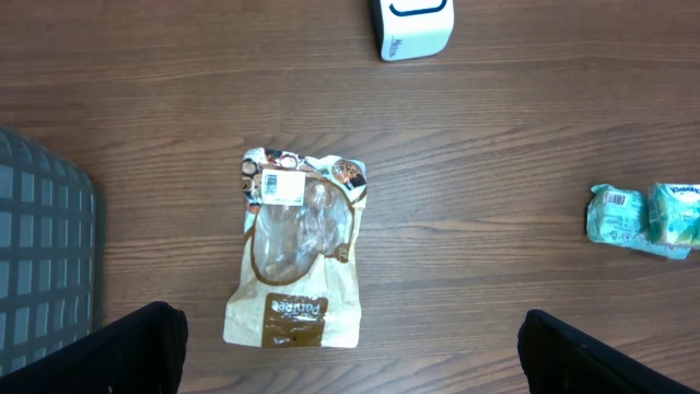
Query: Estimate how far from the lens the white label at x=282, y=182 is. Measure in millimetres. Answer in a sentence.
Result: The distance between the lens and the white label at x=282, y=182 is 410 mm.
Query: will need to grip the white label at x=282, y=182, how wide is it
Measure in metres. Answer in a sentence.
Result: The width across the white label at x=282, y=182 works out to 0.047 m.
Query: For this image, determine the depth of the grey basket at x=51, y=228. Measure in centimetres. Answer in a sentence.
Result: The depth of the grey basket at x=51, y=228 is 31.5 cm.
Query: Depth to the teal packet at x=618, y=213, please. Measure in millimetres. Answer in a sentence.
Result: The estimated depth of the teal packet at x=618, y=213 from the camera is 443 mm.
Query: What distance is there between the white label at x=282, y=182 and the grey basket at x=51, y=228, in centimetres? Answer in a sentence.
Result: Measured in 3D, the distance from the white label at x=282, y=182 to the grey basket at x=51, y=228 is 21.6 cm.
